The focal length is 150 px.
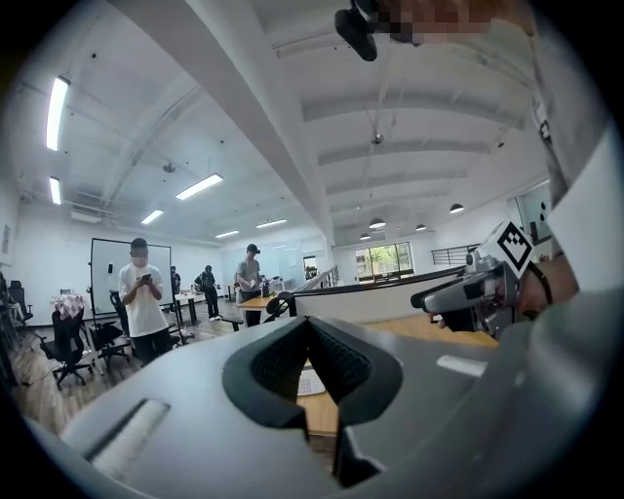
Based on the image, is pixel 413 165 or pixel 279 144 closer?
pixel 279 144

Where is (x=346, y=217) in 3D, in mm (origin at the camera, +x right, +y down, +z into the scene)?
(1779, -1527, 6927)

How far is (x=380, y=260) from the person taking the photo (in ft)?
21.68

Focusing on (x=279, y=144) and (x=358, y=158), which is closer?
(x=279, y=144)

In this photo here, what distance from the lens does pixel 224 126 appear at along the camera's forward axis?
1.96 metres

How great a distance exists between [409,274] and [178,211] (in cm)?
1017.2

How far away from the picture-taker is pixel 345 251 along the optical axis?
22.694ft

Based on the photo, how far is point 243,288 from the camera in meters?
2.42

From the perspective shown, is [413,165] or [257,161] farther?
[413,165]

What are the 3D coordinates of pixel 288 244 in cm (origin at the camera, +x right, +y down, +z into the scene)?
(-95.6, -21.8, 634.4)

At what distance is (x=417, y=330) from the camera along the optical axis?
69.7 cm

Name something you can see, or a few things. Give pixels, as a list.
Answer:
- calculator (310, 383)

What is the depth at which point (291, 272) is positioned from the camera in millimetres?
6116

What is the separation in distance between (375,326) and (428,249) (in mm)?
8071

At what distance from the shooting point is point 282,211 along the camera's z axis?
6109 mm

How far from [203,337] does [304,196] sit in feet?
10.84

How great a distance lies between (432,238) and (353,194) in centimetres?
529.9

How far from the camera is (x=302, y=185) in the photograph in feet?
5.53
